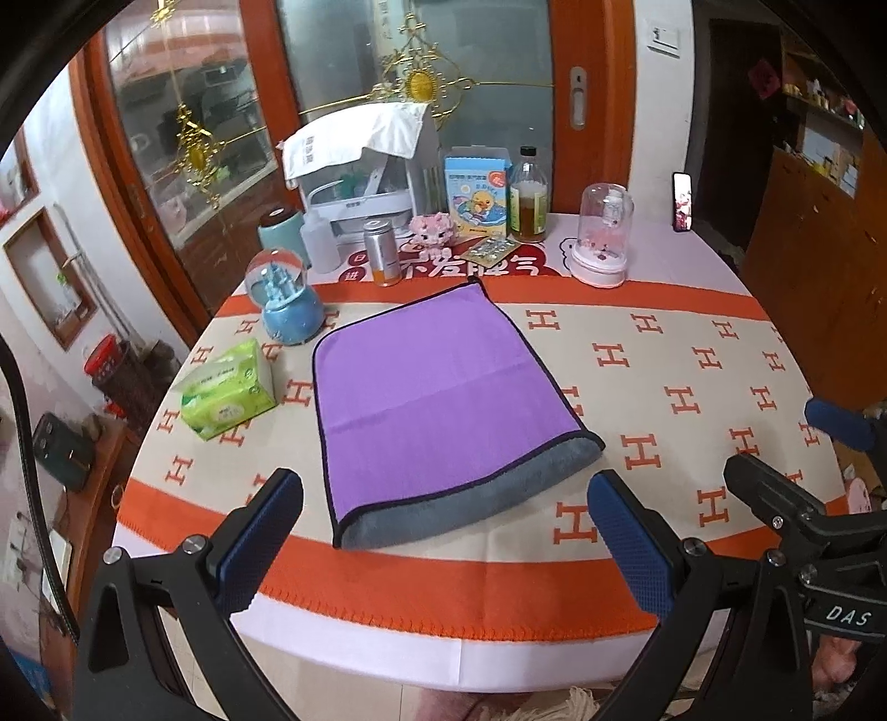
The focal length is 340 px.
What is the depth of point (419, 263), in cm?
62.3
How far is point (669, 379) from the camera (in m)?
0.392
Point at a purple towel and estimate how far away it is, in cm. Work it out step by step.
Position in the image: (444, 421)
Opposite edges: (323, 454), (549, 374)
Size in the image = sqrt((549 - 323)^2 + (454 - 374)^2) = 240 px
True size ≈ 29.1 cm
Depth = focal length * true size / size in the image = 340 * 29.1 / 240 = 41.2 cm
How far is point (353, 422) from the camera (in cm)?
39.9
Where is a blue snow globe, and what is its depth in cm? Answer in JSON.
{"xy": [291, 306], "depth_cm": 46.6}
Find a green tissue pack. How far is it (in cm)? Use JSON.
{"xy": [232, 389], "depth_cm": 38.2}
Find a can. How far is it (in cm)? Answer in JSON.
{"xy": [380, 239], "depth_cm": 52.1}
